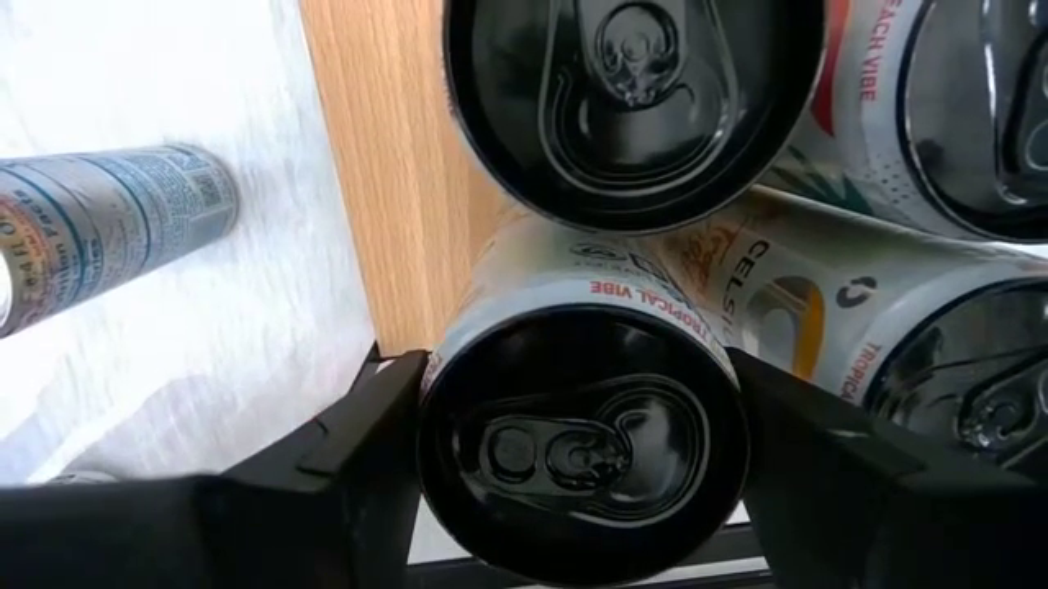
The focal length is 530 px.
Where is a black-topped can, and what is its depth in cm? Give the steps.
Location: (631, 100)
Endpoints: (456, 116), (799, 116)
Apparent span = 799 - 456 = 343 px
True span ≈ 5.0 cm
Distance = focal length × true span / apparent span = 530 × 5.0 / 343 = 7.7 cm
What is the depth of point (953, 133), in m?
0.08
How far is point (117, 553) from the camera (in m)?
0.04
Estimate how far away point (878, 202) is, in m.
0.09
